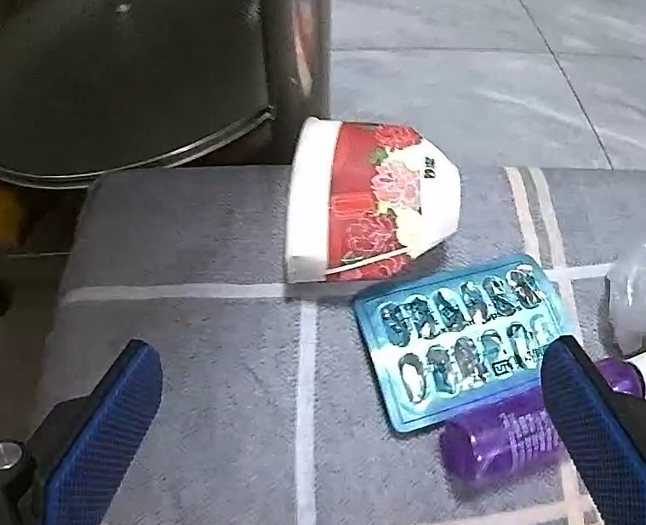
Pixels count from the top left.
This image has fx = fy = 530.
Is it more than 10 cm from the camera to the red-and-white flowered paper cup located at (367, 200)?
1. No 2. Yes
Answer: 2
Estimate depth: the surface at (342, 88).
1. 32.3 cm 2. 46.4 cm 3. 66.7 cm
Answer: 3
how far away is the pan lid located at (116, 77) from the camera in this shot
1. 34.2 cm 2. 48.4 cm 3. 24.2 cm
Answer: 1
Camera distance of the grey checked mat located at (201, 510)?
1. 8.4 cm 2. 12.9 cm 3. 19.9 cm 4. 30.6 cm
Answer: 3
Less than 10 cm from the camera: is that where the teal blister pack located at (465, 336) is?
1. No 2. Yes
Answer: 1
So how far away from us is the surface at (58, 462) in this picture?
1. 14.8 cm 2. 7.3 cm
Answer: 2
